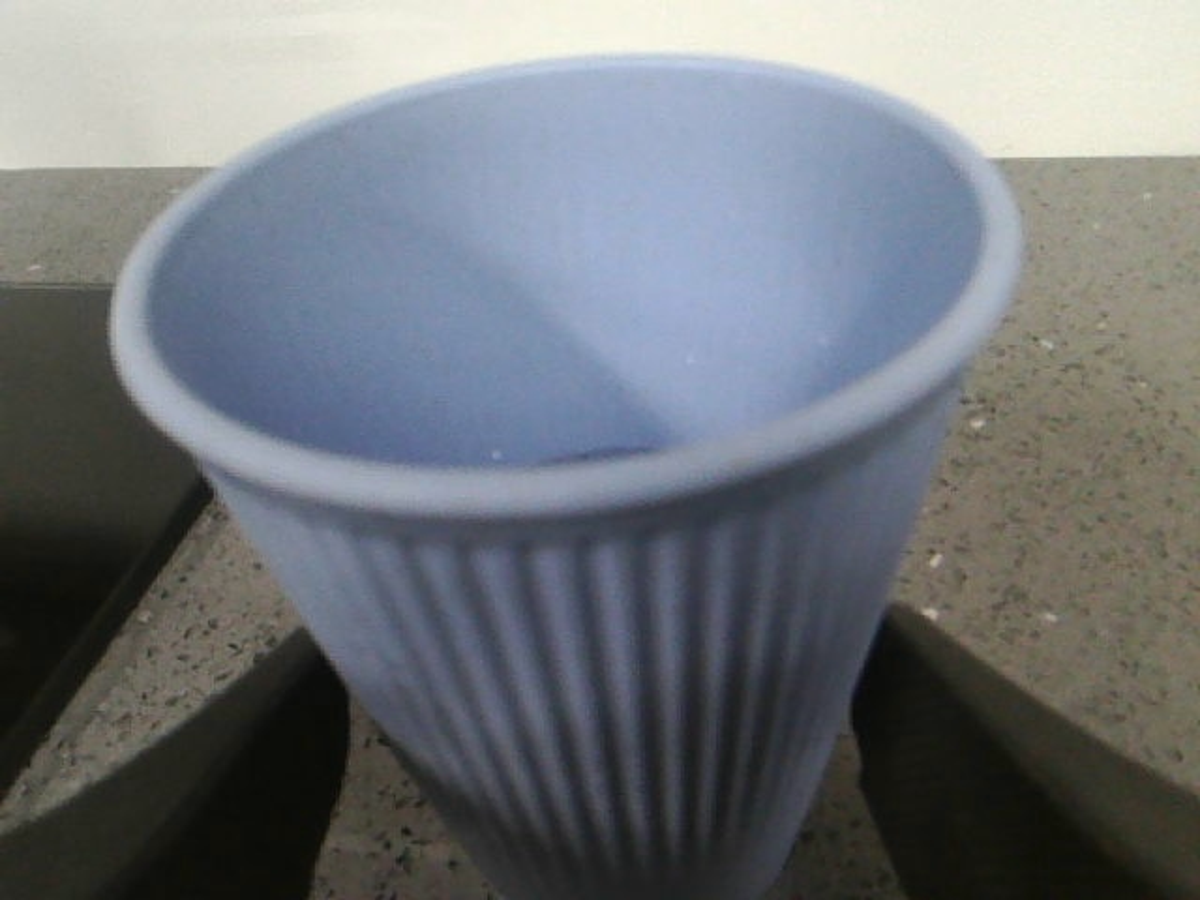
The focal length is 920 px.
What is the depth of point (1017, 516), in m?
0.200
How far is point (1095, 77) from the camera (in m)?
0.313
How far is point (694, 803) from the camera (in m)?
0.089
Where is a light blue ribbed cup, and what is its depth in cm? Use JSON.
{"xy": [739, 270], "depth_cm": 11.5}
